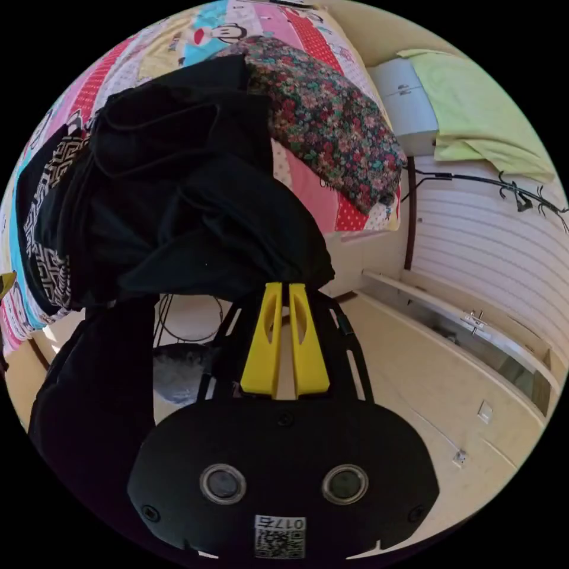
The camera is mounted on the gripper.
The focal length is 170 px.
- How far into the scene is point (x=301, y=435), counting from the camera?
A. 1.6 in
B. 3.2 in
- A. 1.6 in
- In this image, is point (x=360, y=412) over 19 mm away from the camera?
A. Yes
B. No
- A. Yes
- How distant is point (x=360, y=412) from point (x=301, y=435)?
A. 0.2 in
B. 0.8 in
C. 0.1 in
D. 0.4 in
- B. 0.8 in
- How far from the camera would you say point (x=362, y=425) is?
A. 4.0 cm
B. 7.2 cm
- A. 4.0 cm
